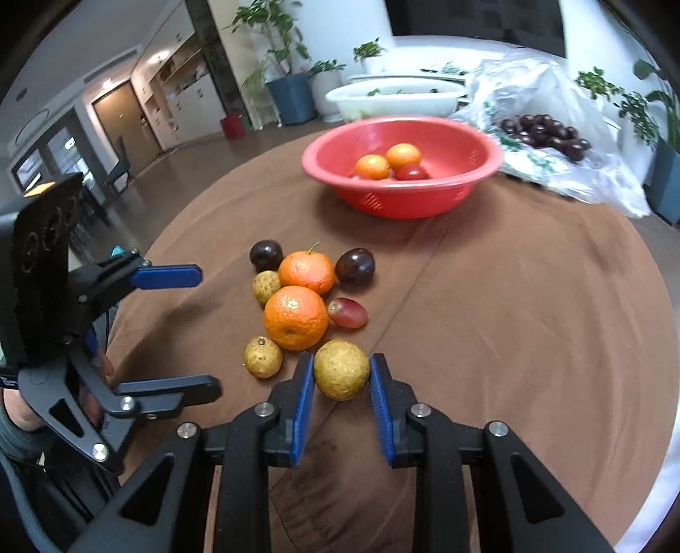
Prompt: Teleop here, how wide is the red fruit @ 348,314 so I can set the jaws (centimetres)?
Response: Around 1.7 cm, I'd say.

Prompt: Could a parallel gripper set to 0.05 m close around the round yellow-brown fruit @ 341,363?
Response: yes

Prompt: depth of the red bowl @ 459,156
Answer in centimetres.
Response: It's roughly 24.0 cm from the lens.

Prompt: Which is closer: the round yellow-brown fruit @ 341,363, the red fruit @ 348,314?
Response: the round yellow-brown fruit

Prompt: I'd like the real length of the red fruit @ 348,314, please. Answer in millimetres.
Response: It measures roughly 27 mm.

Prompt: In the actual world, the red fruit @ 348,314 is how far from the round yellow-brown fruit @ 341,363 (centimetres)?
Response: Just about 5.1 cm.

